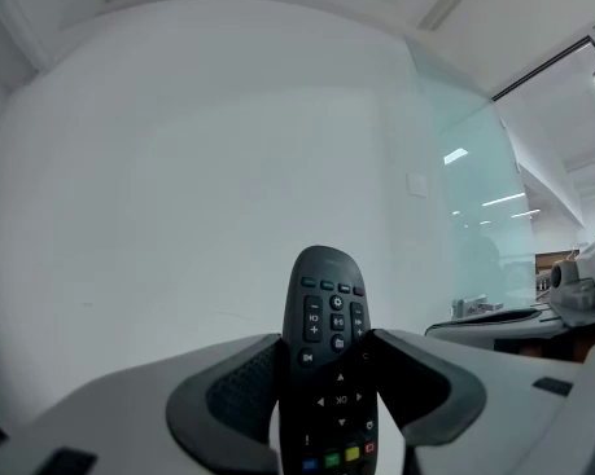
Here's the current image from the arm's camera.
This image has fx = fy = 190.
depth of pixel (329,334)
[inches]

3.6

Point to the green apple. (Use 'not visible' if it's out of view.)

not visible

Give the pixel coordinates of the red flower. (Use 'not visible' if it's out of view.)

not visible

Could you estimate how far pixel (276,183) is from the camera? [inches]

20.6

